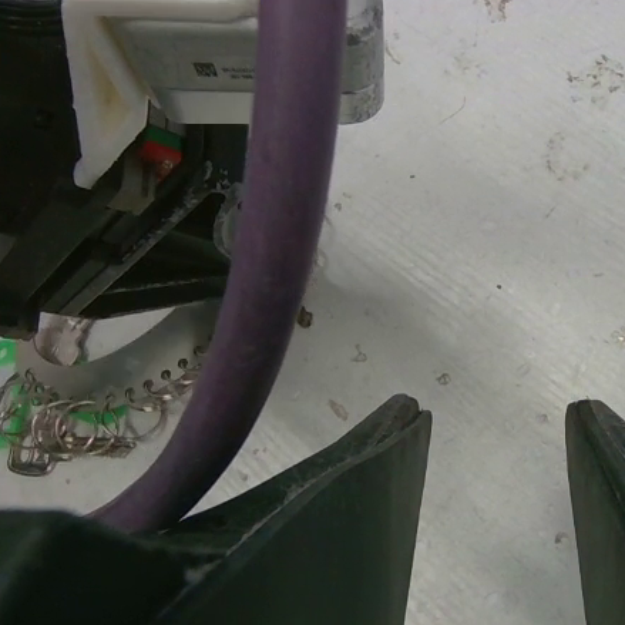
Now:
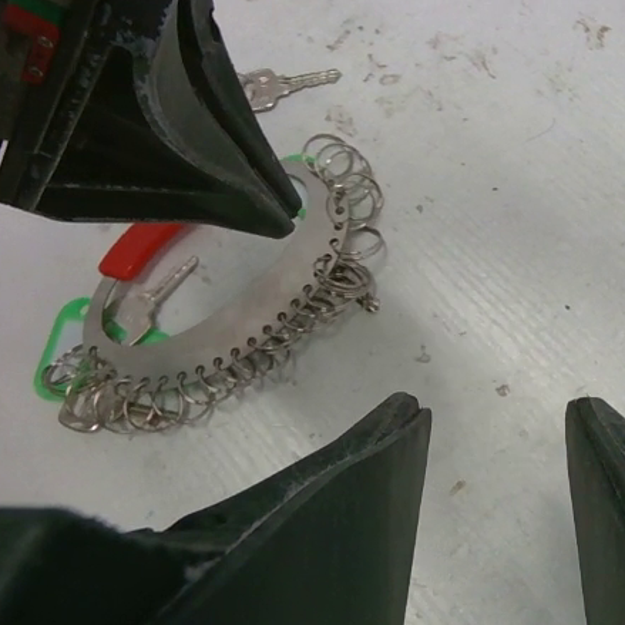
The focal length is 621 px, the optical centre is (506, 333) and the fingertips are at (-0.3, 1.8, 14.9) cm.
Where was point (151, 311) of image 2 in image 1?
[78, 338]
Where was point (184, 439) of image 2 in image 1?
[138, 459]
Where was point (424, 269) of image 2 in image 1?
[351, 268]
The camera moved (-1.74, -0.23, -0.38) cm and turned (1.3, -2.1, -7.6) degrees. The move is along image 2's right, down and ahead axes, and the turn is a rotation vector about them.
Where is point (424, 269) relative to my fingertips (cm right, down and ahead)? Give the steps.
Same point in image 1: (351, 268)
Lens distortion: small
Corrected for the turn = (351, 268) rotated by (-1.3, 2.1, 7.6) degrees = (384, 264)
Parallax in x = 384 - 424 = -40 px
Pixels from centre = 384 - 506 = -122 px
Depth = (focal length * move right - pixels from centre * move ahead) / parallax = (621 * (-1.74) - (-122) * (-0.38)) / (-40) = (-1080.54 - 46.36) / (-40) = -1126.9 / (-40) = 28.2 cm
Right of the camera = (x - centre x) * depth / focal length = (424 - 506) * 28.2 / 621 = -3.7 cm
Down from the camera = (y - centre y) * depth / focal length = (269 - 333) * 28.2 / 621 = -2.9 cm
From the fingertips = (right, down, depth) - fingertips = (-3.7, -2.9, 28.2) - (-0.3, 1.8, 14.9) = (-3.4, -4.7, 13.3) cm
Between the fingers? no
